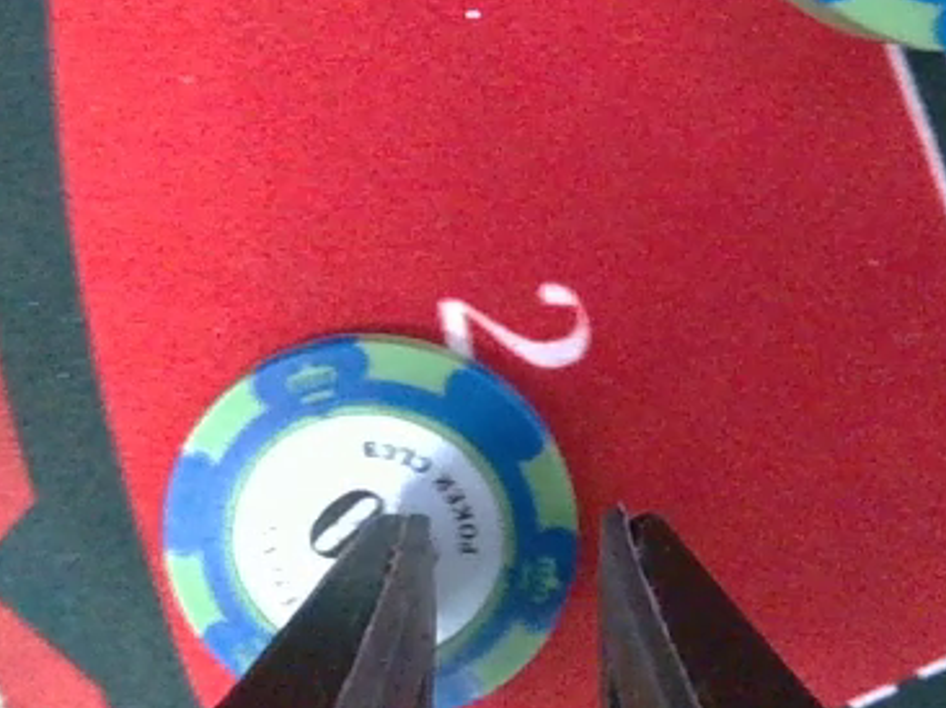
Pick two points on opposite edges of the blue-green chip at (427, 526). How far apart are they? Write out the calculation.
Physical span ≈ 4.0 cm
Edge pixels: (172, 478), (576, 554)
Span in pixels = √((576 - 172)² + (554 - 478)²) = 411 px
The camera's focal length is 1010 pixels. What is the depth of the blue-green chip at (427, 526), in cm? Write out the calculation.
Depth = focal length × physical span / span in pixels = 1010 × 4.0 / 411 = 9.8 cm
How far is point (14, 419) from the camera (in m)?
0.098
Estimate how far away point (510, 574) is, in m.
0.097
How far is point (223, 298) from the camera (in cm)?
9.6
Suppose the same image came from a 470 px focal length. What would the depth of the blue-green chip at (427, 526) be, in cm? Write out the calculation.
Depth = focal length × physical span / span in pixels = 470 × 4.0 / 411 = 4.6 cm
